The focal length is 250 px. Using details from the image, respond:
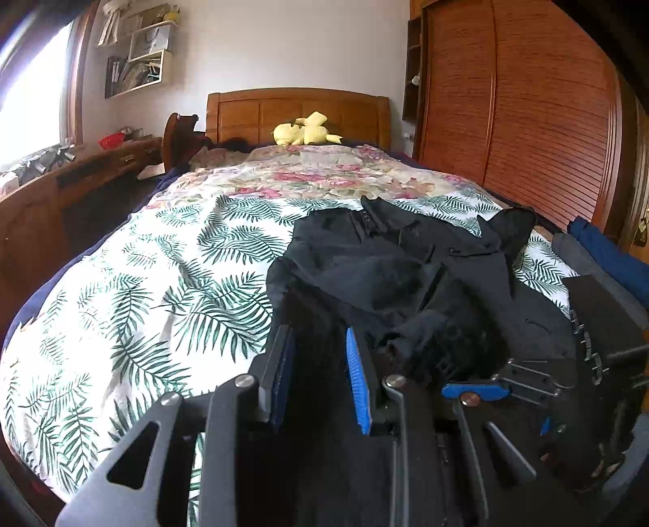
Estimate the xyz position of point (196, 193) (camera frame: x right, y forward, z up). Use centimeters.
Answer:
(-44.8, 78.2, 27.2)

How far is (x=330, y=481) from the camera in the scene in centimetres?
12.7

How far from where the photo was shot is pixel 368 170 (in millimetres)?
1175

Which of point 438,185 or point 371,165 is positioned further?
point 371,165

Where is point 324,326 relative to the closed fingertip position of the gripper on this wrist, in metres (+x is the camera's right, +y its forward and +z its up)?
(0.003, 0.119, -0.023)

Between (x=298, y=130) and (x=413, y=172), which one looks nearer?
(x=413, y=172)

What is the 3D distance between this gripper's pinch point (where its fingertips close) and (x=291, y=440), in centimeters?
9.6

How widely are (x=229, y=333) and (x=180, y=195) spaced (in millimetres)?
749

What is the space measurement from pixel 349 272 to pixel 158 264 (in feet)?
1.064

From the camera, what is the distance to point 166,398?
6.3 cm

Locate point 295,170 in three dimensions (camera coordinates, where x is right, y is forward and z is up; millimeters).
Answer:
(-128, 1145, 482)

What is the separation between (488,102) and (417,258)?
1173 millimetres

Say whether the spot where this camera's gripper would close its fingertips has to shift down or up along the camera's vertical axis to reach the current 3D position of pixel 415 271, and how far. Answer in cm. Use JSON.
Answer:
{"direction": "up", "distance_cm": 3.2}

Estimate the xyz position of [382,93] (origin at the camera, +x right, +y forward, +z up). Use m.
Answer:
(0.524, 1.718, 1.523)

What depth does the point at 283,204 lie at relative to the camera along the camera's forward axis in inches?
26.08

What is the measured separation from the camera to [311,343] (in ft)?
0.715

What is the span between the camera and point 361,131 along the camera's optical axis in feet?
5.835

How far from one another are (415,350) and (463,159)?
4.730ft

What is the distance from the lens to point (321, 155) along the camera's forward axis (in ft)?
4.726

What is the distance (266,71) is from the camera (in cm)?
146.6

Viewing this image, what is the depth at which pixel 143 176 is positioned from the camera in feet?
3.936

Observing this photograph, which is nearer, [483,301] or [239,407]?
[239,407]

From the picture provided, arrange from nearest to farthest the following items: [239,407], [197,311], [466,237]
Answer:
1. [239,407]
2. [197,311]
3. [466,237]

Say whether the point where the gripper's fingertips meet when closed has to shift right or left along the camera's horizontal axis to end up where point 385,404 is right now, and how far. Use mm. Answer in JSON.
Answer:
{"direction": "right", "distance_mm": 21}

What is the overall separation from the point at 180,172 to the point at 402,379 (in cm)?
136.8

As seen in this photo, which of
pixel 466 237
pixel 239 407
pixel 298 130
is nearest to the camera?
pixel 239 407

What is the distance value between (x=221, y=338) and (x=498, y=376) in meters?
0.271
